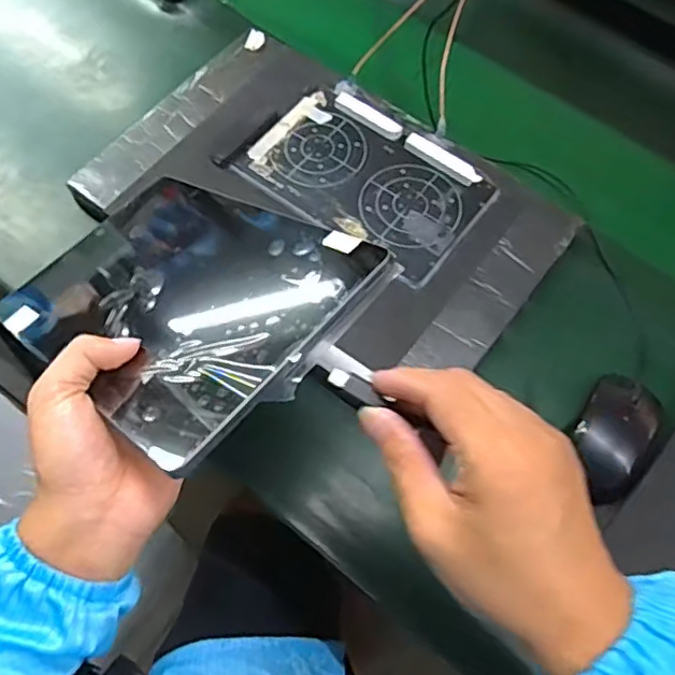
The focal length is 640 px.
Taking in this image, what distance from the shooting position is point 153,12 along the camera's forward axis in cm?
70.9

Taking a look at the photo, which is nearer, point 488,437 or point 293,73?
point 488,437

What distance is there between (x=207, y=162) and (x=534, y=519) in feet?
1.459

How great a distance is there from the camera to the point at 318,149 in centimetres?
59.6

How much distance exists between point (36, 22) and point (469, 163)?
1.625 feet

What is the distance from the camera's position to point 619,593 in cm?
27.9

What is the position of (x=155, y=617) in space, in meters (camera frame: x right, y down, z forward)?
(-0.220, 0.338, 0.774)

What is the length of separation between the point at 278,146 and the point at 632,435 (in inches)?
15.41

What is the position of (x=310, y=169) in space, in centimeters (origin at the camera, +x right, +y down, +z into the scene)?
(-2.5, -15.4, 58.7)

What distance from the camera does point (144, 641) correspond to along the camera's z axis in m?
0.766

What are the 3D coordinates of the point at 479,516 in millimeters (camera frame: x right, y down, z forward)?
(59, 74, 266)

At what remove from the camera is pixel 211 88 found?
0.625m

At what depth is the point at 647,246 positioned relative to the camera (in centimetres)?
98.4

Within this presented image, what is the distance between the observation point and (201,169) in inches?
22.82

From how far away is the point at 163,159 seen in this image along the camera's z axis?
23.15 inches

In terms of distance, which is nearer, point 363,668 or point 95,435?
point 95,435

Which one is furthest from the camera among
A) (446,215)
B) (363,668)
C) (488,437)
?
(363,668)

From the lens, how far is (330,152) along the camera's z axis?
0.595 metres

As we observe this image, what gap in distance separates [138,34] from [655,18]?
68.3 centimetres

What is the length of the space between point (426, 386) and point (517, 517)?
0.227ft

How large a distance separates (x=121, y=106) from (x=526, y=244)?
418 mm

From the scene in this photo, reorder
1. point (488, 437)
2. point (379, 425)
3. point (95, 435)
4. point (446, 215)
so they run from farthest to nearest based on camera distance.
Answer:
1. point (446, 215)
2. point (95, 435)
3. point (379, 425)
4. point (488, 437)

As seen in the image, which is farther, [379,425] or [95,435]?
[95,435]
